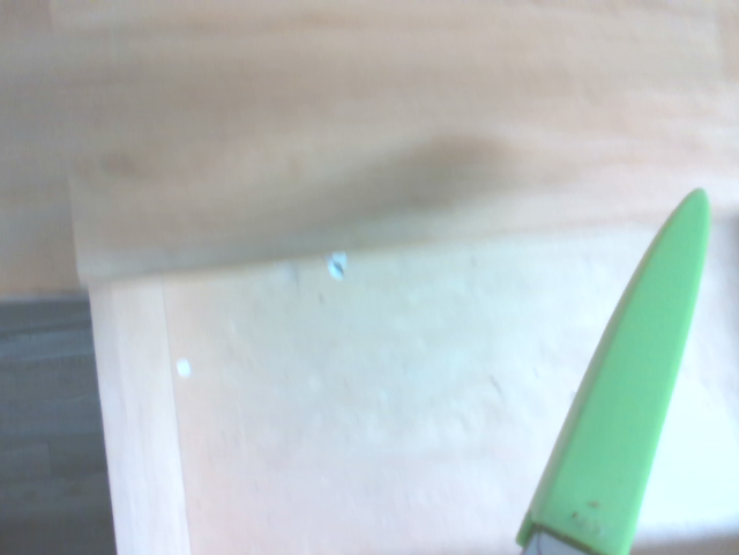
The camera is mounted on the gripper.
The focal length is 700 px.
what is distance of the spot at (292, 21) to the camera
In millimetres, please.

It's 267 millimetres away.

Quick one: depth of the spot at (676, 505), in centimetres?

Depth: 45.8 centimetres.

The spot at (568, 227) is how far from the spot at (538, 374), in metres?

roughly 0.208 metres

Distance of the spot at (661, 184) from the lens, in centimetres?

The spot at (661, 184) sits about 26.8 centimetres away.

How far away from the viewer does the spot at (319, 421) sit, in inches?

17.9 inches, roughly.

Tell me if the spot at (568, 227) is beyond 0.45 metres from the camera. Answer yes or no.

no

